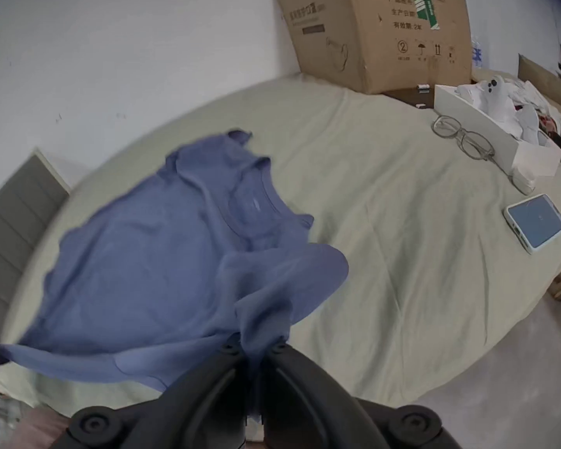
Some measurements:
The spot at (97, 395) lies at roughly 15 cm from the camera.
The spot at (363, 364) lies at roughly 15 cm from the camera.
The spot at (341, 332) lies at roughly 17 cm from the camera.
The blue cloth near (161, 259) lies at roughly 28 cm from the camera.
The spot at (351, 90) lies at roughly 59 cm from the camera.
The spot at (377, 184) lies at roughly 29 cm from the camera.
